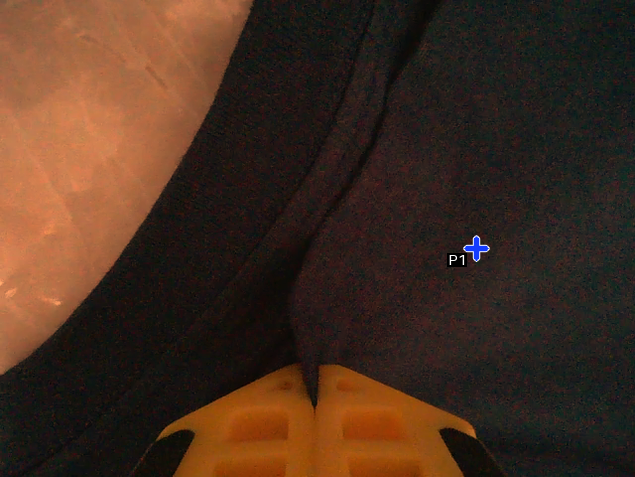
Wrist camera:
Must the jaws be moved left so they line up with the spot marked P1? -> No.
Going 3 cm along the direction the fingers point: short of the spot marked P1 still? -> No.
